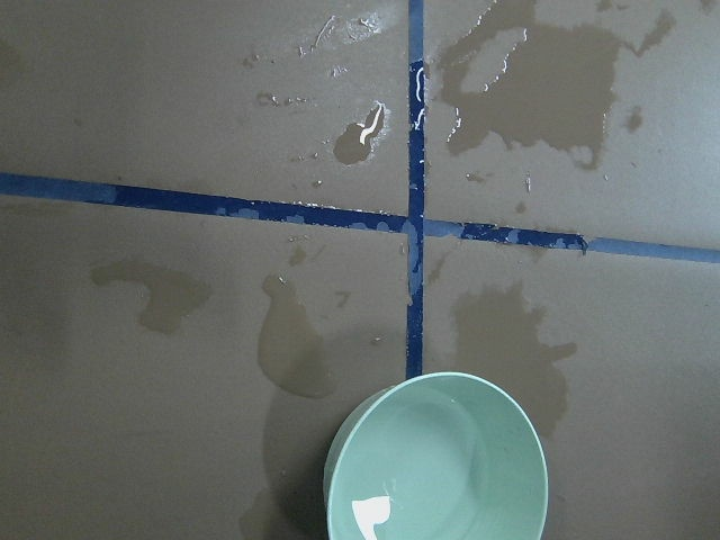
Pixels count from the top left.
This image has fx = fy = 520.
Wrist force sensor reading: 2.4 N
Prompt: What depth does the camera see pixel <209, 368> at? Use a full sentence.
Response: The photo places pixel <209, 368> at a depth of 260 mm.

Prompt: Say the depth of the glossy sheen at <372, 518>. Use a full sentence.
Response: Seen from the camera, the glossy sheen at <372, 518> lies at a depth of 277 mm.

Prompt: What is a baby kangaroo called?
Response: A joey

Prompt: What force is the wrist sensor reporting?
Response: The wrist sensor is reporting a force of 2.4 N.

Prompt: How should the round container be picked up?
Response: Grip it gently by the rim or sides and keep it level, in case there is liquid inside.

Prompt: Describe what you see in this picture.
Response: A mint-green bowl sits on a brownish-grey surface marked with crossing blue tape and spotted with wet patches.

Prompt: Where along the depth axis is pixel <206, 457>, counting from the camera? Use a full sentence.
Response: Seen from the camera, pixel <206, 457> lies at a depth of 256 mm.

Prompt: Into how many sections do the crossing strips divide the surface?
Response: Four sections

